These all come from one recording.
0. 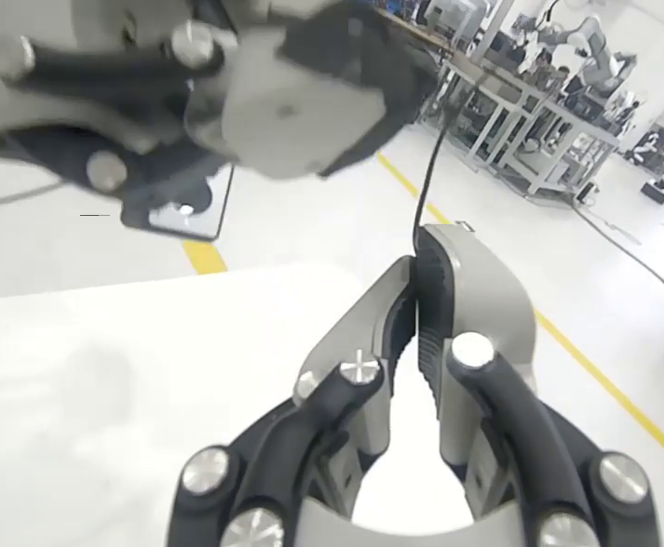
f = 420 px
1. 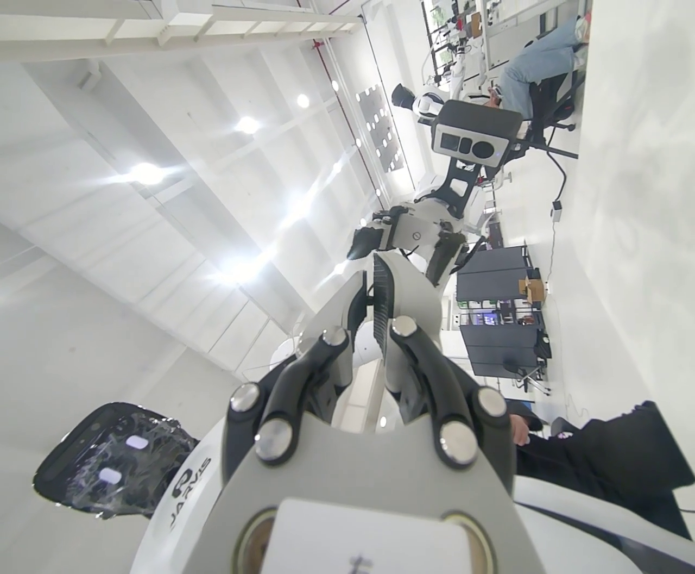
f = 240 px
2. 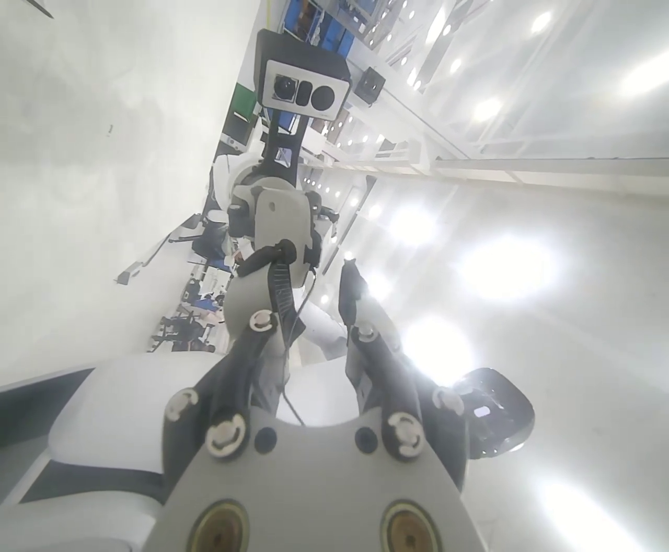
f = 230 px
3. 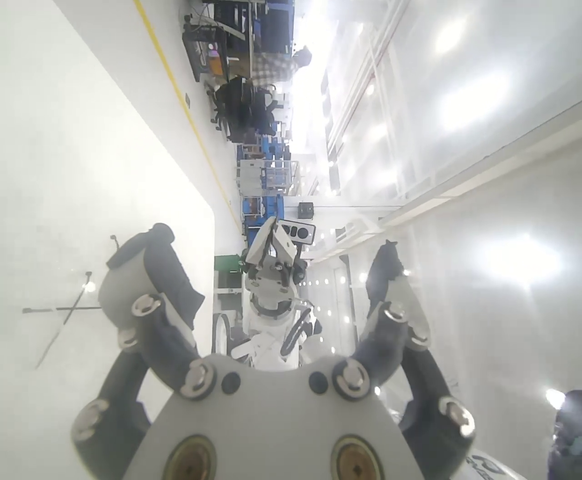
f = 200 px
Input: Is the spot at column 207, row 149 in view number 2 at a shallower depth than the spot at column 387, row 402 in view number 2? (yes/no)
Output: no
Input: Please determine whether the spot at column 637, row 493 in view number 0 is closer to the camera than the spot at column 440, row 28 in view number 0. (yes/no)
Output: yes
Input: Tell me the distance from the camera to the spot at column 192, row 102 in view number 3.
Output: About 251 centimetres from the camera.
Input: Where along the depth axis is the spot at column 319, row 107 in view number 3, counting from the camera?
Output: That's 617 centimetres.
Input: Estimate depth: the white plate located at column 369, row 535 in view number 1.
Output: Somewhere near 5 centimetres.
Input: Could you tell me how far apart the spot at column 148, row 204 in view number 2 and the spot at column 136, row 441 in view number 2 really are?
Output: Just about 32 centimetres.
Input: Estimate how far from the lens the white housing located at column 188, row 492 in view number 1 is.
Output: Looks like 33 centimetres.
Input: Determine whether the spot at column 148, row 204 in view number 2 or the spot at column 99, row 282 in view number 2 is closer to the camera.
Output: I'd say the spot at column 99, row 282 in view number 2.
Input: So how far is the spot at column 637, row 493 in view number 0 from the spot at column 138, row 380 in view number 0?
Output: Estimated: 37 centimetres.
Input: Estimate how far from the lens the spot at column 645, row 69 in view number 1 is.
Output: 18 centimetres, roughly.
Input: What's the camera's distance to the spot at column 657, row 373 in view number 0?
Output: 208 centimetres.
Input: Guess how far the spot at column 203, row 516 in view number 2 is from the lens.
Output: The spot at column 203, row 516 in view number 2 sits about 5 centimetres away.
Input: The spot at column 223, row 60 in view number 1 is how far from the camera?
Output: 432 centimetres or so.
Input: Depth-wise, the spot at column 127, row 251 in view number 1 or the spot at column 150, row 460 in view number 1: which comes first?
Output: Pretty sure it's the spot at column 150, row 460 in view number 1.
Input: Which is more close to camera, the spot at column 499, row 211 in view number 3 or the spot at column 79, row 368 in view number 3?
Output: Closer: the spot at column 79, row 368 in view number 3
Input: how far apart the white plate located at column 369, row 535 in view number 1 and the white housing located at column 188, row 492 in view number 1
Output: Roughly 45 centimetres in a straight line.
